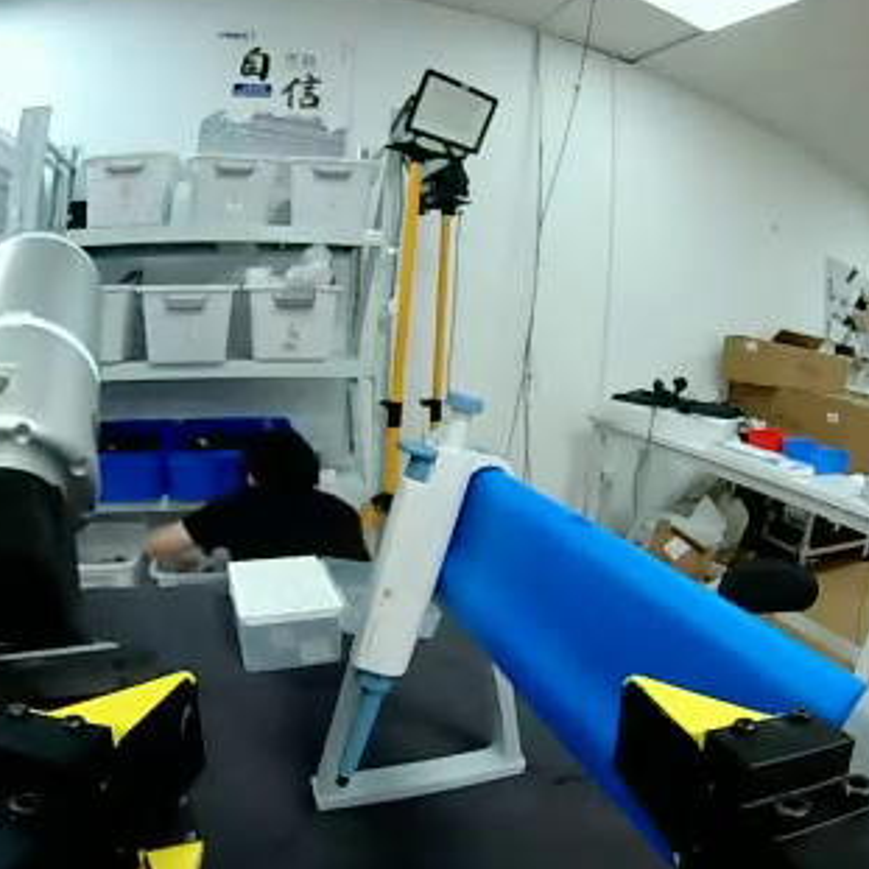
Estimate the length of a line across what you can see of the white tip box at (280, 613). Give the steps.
Real size ≈ 10.3 cm
Edge pixels: (235, 618), (341, 608)
Apparent size = √((341 - 235)² + (618 - 608)²) = 106 px
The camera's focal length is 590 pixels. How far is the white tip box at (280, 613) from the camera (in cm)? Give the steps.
Depth = focal length × real size / apparent size = 590 × 10.3 / 106 = 57.3 cm
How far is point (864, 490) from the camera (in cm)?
135.8
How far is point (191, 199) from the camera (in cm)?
158.8
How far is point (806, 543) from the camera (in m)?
2.519
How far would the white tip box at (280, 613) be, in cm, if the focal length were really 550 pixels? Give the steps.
Depth = focal length × real size / apparent size = 550 × 10.3 / 106 = 53.4 cm
